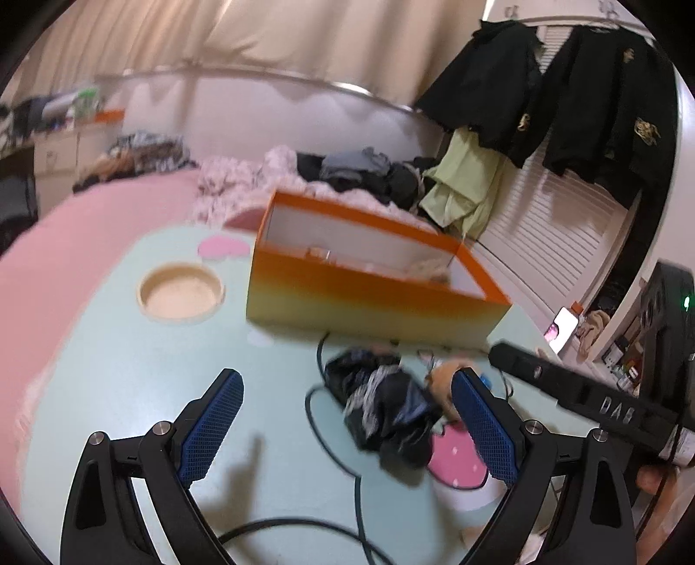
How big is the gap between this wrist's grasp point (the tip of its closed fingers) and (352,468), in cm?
6.5

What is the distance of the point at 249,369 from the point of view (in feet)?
0.537

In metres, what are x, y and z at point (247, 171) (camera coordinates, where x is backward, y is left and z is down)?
(-0.910, 0.385, -0.481)

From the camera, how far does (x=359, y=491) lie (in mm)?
121

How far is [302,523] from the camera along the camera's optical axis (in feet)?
0.319

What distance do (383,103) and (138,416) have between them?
156.4 cm

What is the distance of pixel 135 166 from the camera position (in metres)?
0.868

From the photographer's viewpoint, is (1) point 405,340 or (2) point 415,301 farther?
(1) point 405,340

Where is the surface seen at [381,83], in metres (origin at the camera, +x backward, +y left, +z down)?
(-1.045, -0.177, -1.090)

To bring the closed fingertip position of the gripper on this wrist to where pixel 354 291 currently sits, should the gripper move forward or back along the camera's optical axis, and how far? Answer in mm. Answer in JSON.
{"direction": "forward", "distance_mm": 60}

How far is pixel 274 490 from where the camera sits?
0.354 ft

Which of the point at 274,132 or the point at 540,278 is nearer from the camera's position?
the point at 540,278

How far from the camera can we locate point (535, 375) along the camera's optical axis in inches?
4.61

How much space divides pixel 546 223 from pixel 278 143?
128.2cm

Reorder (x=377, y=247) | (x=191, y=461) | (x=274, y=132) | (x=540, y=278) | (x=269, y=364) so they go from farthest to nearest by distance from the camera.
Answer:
(x=274, y=132) → (x=540, y=278) → (x=377, y=247) → (x=269, y=364) → (x=191, y=461)

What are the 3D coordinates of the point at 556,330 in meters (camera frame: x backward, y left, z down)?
(-0.610, -0.620, 0.104)

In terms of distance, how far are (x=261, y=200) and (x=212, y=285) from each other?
0.521m

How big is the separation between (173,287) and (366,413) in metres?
0.196

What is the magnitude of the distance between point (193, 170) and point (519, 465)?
4.936 feet

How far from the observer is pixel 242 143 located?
3.756 feet

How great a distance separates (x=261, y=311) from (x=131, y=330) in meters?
0.104

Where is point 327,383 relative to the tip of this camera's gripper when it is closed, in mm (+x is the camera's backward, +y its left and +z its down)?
(-44, 13, 24)

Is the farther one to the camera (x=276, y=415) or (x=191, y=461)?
(x=276, y=415)

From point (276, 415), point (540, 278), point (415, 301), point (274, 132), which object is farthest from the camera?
point (274, 132)

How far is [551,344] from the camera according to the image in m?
0.613

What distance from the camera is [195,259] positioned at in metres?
0.231

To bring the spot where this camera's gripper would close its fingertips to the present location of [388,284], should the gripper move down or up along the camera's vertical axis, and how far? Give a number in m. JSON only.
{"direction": "up", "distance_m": 0.043}
